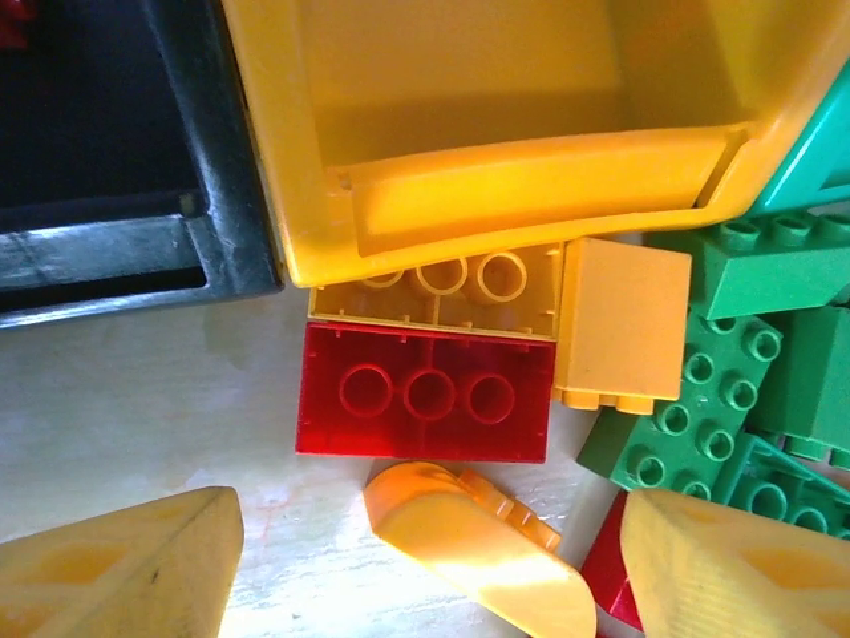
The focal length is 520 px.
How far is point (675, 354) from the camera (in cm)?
13.5
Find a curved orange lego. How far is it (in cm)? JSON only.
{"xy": [476, 537], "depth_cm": 12.3}
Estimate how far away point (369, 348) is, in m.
0.131
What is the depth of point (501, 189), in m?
0.116
